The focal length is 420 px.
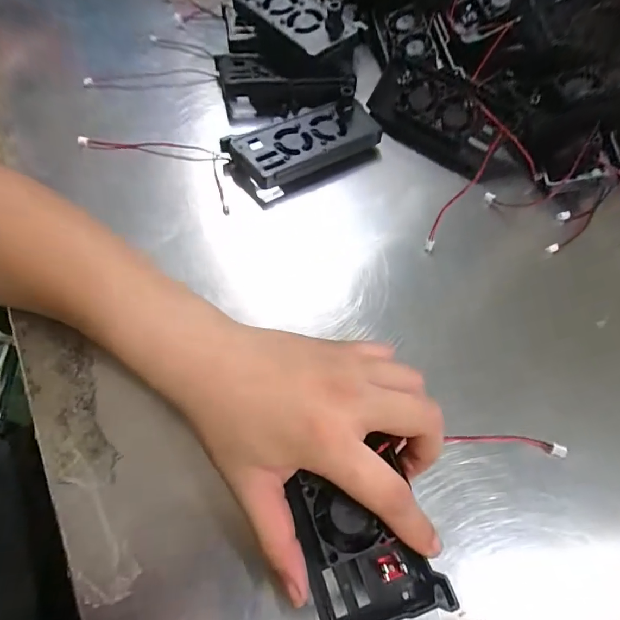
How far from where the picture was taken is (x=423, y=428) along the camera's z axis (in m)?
0.22

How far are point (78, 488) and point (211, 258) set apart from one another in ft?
1.11

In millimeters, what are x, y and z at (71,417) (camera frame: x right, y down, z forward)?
(-160, 73, 280)

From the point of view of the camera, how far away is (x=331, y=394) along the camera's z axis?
21.8 cm

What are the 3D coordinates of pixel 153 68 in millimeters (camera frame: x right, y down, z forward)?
(-172, -267, 458)

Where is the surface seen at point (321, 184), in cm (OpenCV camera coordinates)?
(1.1, -12.3, 40.7)

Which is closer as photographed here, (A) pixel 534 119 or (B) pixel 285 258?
(A) pixel 534 119

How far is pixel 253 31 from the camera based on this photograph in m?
0.45

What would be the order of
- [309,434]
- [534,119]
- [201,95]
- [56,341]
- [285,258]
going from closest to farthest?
[309,434]
[56,341]
[534,119]
[201,95]
[285,258]

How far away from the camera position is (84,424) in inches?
10.90

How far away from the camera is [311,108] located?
41.2cm

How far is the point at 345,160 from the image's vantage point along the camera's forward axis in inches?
15.82

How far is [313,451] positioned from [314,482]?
35 mm

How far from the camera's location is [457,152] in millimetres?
422

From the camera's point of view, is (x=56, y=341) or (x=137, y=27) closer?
(x=56, y=341)

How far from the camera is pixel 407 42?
45.6 centimetres

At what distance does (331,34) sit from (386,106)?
3.39 inches

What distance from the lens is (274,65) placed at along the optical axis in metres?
0.43

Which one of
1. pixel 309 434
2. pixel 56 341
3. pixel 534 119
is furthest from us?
pixel 534 119

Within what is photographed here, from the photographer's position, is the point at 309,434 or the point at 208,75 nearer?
the point at 309,434

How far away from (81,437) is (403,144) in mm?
386

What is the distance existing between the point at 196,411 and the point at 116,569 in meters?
0.12

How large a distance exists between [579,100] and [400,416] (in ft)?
1.23
